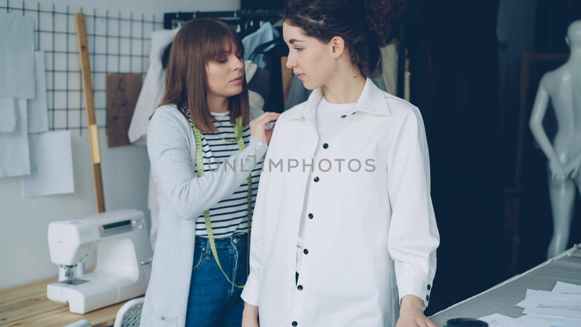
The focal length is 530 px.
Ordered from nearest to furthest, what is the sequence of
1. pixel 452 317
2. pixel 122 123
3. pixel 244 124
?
pixel 452 317, pixel 244 124, pixel 122 123

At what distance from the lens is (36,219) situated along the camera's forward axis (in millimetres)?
2332

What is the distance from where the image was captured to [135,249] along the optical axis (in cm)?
216

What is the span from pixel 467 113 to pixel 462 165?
9.4 inches

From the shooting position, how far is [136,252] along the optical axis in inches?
85.1

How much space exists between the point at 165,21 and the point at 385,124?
6.07ft

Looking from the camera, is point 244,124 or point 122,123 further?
point 122,123

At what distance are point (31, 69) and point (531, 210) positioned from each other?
226 cm

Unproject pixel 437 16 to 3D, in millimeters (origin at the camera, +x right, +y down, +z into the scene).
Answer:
(661, -661, 2404)

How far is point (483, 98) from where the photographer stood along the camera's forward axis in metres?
2.38

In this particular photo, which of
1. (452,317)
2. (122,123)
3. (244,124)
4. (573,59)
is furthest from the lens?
(122,123)

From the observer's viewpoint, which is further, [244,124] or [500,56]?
[500,56]

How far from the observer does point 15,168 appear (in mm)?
2193

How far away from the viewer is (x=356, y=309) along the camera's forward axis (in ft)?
4.00

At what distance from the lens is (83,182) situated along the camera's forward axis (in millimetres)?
2504

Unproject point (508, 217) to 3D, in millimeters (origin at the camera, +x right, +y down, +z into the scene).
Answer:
(990, 245, 2424)

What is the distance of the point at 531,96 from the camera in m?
2.33

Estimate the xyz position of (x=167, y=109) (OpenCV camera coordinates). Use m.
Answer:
(-0.37, -0.16, 1.59)

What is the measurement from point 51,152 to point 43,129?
106 millimetres

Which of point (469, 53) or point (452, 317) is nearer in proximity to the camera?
point (452, 317)

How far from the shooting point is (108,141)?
102 inches

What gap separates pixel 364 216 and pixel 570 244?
5.12ft

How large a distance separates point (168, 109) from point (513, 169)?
158 centimetres
